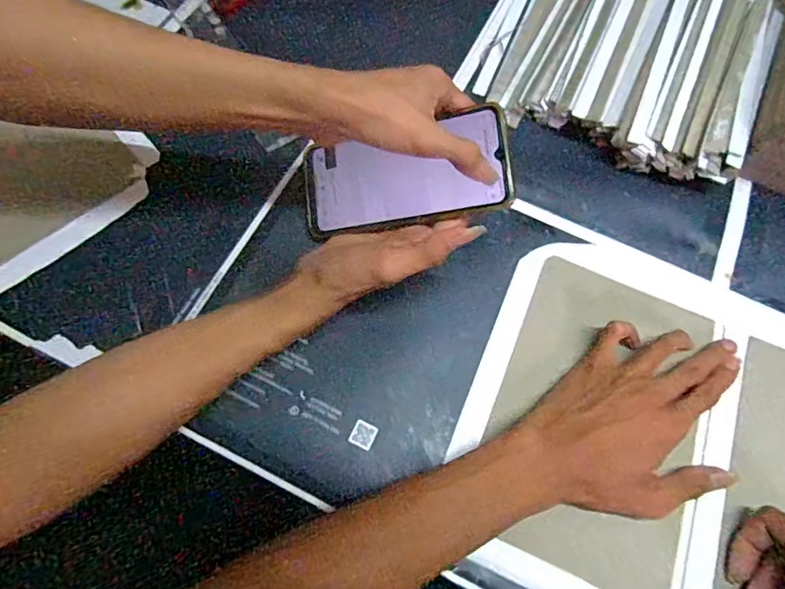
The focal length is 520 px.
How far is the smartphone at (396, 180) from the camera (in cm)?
39.7
